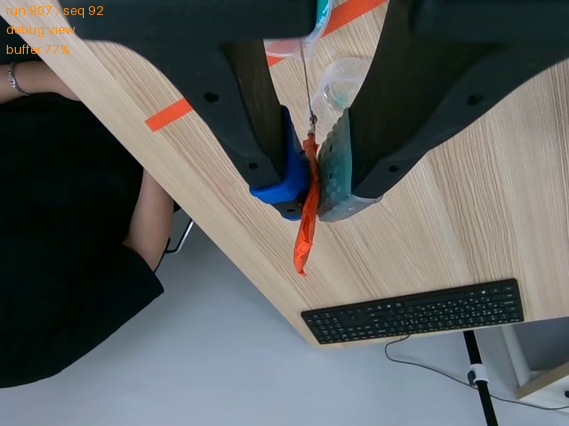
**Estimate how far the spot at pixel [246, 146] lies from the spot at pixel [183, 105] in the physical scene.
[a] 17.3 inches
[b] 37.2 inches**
a

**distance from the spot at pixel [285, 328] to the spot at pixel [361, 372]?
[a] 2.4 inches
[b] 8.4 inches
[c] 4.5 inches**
b

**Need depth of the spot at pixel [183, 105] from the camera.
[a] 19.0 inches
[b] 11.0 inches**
a

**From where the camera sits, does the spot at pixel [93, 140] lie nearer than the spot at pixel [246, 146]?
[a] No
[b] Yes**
a

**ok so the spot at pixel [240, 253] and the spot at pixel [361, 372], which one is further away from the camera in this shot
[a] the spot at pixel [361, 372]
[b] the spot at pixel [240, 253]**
a

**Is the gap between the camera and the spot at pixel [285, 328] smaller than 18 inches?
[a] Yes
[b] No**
b

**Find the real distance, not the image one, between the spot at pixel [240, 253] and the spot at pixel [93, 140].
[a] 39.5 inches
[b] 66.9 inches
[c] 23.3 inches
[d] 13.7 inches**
d

